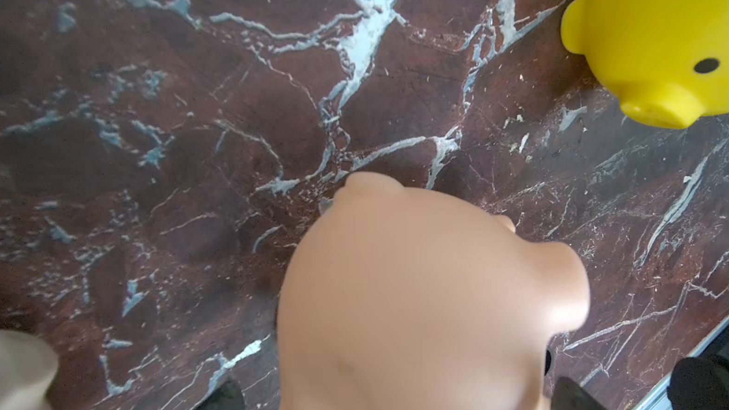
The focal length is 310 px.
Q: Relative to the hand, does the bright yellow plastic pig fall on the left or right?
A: right
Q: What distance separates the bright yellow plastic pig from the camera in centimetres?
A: 12.3
